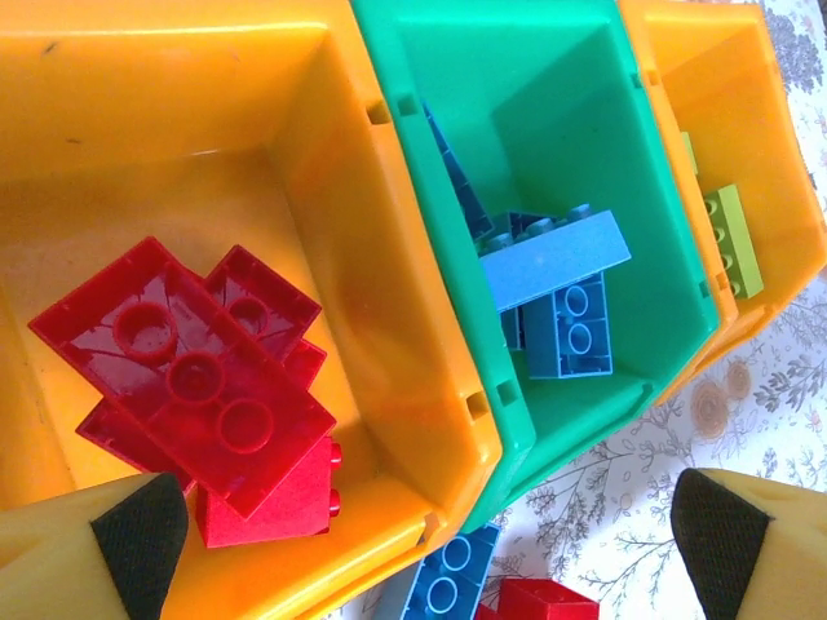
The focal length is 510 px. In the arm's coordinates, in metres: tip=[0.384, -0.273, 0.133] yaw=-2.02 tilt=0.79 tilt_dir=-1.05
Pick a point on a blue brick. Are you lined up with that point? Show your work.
Blue brick: pixel (566, 322)
Where the gripper would land if it went straight down: (303, 456)
Gap right in the image ≈ 0.109 m
Gap up in the image ≈ 0.050 m
Image right, in the arm's axes = (cos(yaw), sin(yaw)) = (cos(-2.02), sin(-2.02)) = (-0.434, -0.901)
Image up, in the arm's axes = (-sin(yaw), cos(yaw)) = (0.901, -0.434)
Move = gap right × image right + gap up × image up = 0.109 × (-0.434, -0.901) + 0.050 × (0.901, -0.434) = (-0.002, -0.120) m
Goal = tip + move = (0.384, -0.273) + (-0.002, -0.120) = (0.382, -0.393) m
Distance to move = √((-0.002)² + (-0.120)²) = 0.120 m
Lined up (within 0.02 m)? 0.120 ≥ 0.02, so no
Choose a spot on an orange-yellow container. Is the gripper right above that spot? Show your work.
Orange-yellow container: pixel (211, 125)
Where the gripper would land if it went straight down: (303, 456)
Gap right in the image ≈ -0.034 m
Gap up in the image ≈ 0.110 m
Image right, in the arm's axes = (cos(yaw), sin(yaw)) = (cos(-2.02), sin(-2.02)) = (-0.434, -0.901)
Image up, in the arm's axes = (-sin(yaw), cos(yaw)) = (0.901, -0.434)
Move = gap right × image right + gap up × image up = -0.034 × (-0.434, -0.901) + 0.110 × (0.901, -0.434) = (0.114, -0.017) m
Goal = tip + move = (0.384, -0.273) + (0.114, -0.017) = (0.498, -0.290) m
Distance to move = √(0.114² + (-0.017)²) = 0.115 m
Lined up (within 0.02 m)? 0.115 ≥ 0.02, so no
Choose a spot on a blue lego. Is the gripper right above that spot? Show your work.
Blue lego: pixel (441, 587)
Where the gripper would land if it went straight down: (303, 456)
Gap right in the image ≈ 0.060 m
Gap up in the image ≈ -0.054 m
Image right, in the arm's axes = (cos(yaw), sin(yaw)) = (cos(-2.02), sin(-2.02)) = (-0.434, -0.901)
Image up, in the arm's axes = (-sin(yaw), cos(yaw)) = (0.901, -0.434)
Move = gap right × image right + gap up × image up = 0.060 × (-0.434, -0.901) + (-0.054) × (0.901, -0.434) = (-0.075, -0.031) m
Goal = tip + move = (0.384, -0.273) + (-0.075, -0.031) = (0.309, -0.304) m
Distance to move = √((-0.075)² + (-0.031)²) = 0.081 m
Lined up (within 0.02 m)? 0.081 ≥ 0.02, so no
